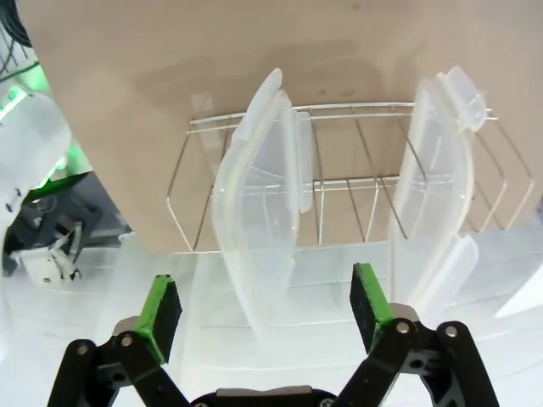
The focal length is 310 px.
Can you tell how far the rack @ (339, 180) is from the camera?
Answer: about 32.5 cm
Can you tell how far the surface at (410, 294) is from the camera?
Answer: about 20.1 cm
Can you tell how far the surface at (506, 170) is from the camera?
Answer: about 29.9 cm
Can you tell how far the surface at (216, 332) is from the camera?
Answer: about 136.7 cm
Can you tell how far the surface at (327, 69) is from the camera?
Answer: about 23.6 cm
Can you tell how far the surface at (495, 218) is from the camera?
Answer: about 36.3 cm
